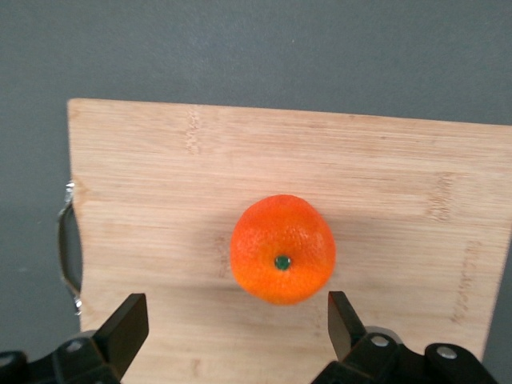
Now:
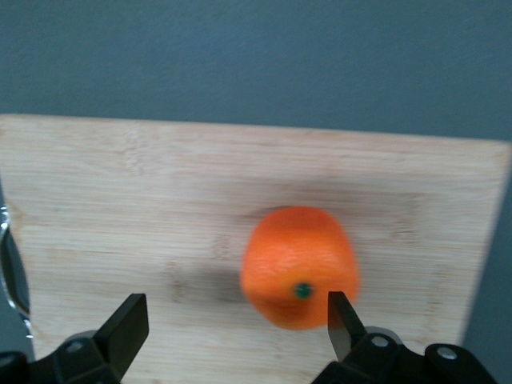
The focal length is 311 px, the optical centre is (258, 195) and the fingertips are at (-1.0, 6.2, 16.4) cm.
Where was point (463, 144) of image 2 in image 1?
[489, 128]
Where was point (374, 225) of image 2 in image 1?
[409, 202]
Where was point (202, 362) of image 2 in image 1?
[243, 340]
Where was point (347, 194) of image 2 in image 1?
[386, 173]
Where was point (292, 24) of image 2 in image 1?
[336, 25]
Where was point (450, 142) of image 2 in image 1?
[477, 125]
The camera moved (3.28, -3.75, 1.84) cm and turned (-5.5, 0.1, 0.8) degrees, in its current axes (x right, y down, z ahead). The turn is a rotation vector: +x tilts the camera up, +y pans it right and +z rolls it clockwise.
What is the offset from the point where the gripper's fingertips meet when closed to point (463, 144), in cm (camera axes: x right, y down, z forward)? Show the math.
Same point in image 1: (489, 128)
Lens distortion: small
Corrected for the turn = (489, 128) rotated by (5.5, -0.1, -0.8) degrees = (493, 93)
Parallax in y = 93 - 144 = -51 px
Pixels from centre = 93 - 195 = -102 px
Depth = (focal length × move down - pixels from centre × move ahead) / parallax = (311 × (-3.75) - (-102) × 1.84) / (-51) = (-1166.25 - (-187.68)) / (-51) = -978.57 / (-51) = 19.2 cm
Right of the camera ≈ 12.8 cm
Down from the camera ≈ -3.2 cm
Offset = (right, down, depth) - fingertips = (12.8, -3.2, 19.2) - (-1.0, 6.2, 16.4) = (13.8, -9.4, 2.8) cm
Would the fingertips close on that exact spot? no
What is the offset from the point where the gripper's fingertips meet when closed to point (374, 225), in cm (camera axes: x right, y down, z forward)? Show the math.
Same point in image 1: (409, 202)
Lens distortion: small
Corrected for the turn = (409, 202) rotated by (5.5, -0.1, -0.8) degrees = (409, 170)
Parallax in y = 170 - 225 = -55 px
Pixels from centre = 170 - 195 = -25 px
Depth = (focal length × move down - pixels from centre × move ahead) / parallax = (311 × (-3.75) - (-25) × 1.84) / (-55) = (-1166.25 - (-46)) / (-55) = -1120.25 / (-55) = 20.4 cm
Right of the camera = (x - centre x) × depth / focal length = (374 - 258) × 20.4 / 311 = 7.6 cm
Down from the camera = (y - centre y) × depth / focal length = (225 - 195) × 20.4 / 311 = 2.0 cm
Offset = (right, down, depth) - fingertips = (7.6, 2.0, 20.4) - (-1.0, 6.2, 16.4) = (8.6, -4.2, 4.0) cm
Would the fingertips close on that exact spot? no
